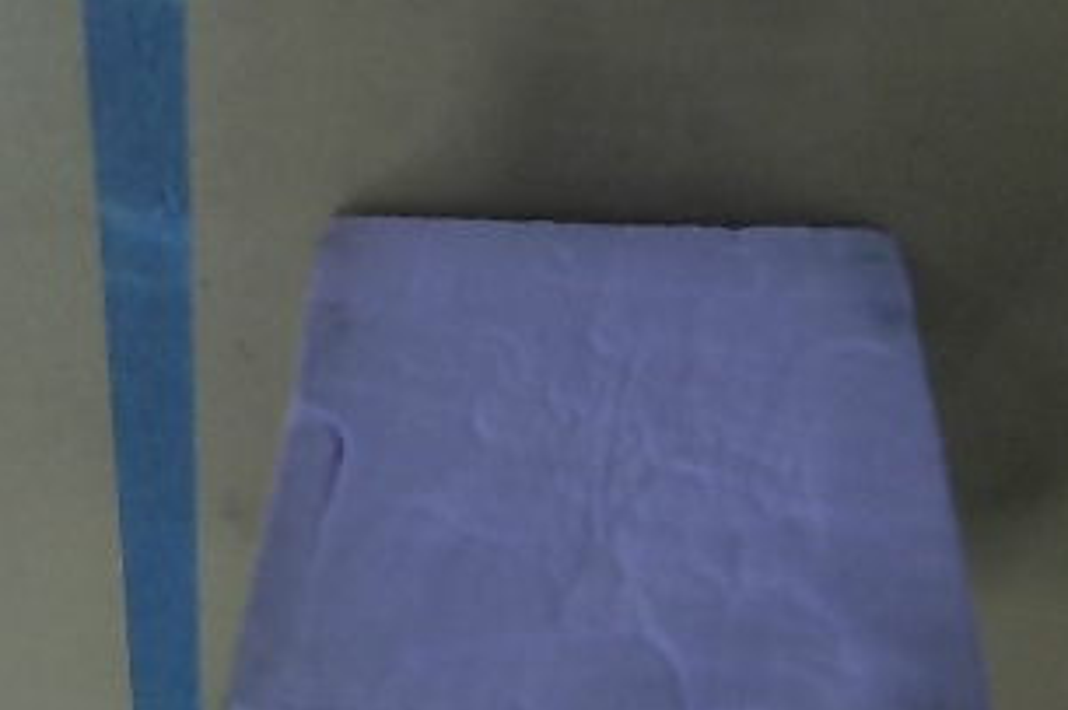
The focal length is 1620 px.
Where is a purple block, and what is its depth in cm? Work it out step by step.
Position in the image: (614, 617)
Edges: (242, 619), (983, 672)
Apparent span = sqrt((983 - 242)**2 + (672 - 619)**2) = 743 px
Real span ~ 5.8 cm
Distance = focal length * real span / apparent span = 1620 * 5.8 / 743 = 12.6 cm
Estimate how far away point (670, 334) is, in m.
0.154
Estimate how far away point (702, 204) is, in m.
0.168
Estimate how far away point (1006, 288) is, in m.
0.171
